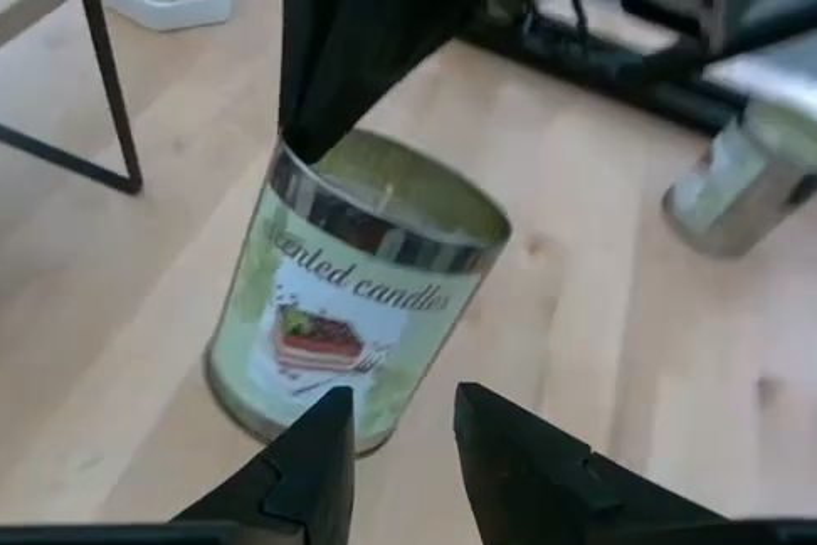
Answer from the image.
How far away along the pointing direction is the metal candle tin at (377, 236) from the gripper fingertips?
Around 3.7 cm forward.
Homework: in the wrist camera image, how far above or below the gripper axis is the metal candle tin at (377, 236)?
I'd say 2.6 cm up.
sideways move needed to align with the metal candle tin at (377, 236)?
That's 0.4 cm left.
